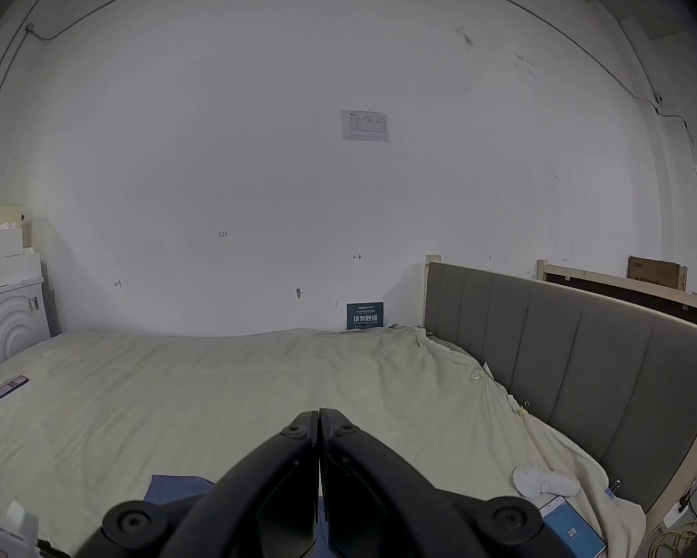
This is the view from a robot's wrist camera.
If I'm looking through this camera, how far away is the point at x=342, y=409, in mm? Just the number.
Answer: 571
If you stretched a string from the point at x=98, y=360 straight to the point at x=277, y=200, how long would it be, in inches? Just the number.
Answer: 40.6
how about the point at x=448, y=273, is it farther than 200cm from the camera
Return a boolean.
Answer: False
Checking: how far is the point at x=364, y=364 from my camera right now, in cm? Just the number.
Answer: 80.9
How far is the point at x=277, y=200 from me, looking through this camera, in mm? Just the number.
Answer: 1133
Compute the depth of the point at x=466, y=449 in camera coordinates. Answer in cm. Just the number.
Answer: 41.2
